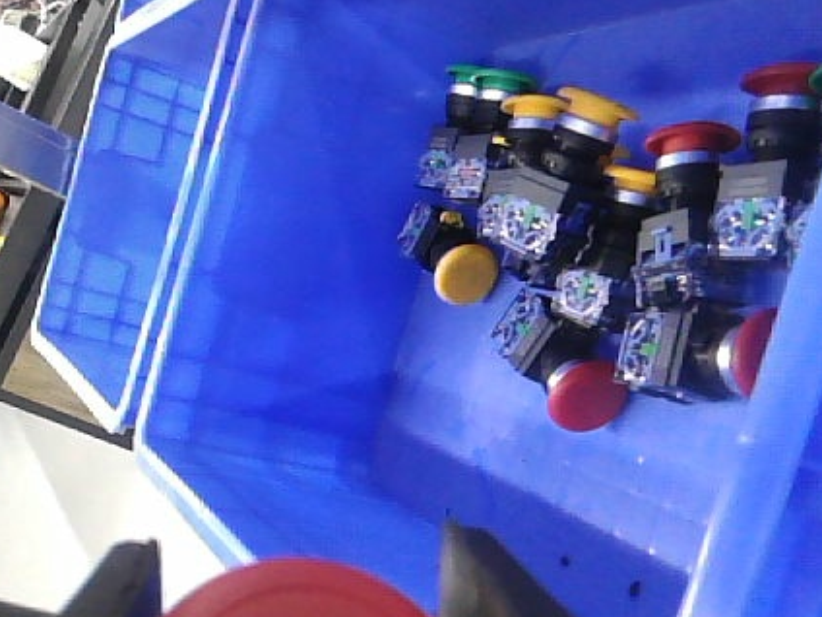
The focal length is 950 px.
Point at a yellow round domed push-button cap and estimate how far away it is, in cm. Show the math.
Location: (468, 272)
Opposite edges: (435, 273), (499, 273)
Apparent size = 499 − 435 = 64 px
Physical size ≈ 3.6 cm
Depth = focal length × physical size / apparent size = 950 × 3.6 / 64 = 53.4 cm
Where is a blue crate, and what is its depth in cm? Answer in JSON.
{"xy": [169, 59], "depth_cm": 94.9}
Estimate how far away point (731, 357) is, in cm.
37.1
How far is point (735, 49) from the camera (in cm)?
41.6
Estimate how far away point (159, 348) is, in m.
0.572
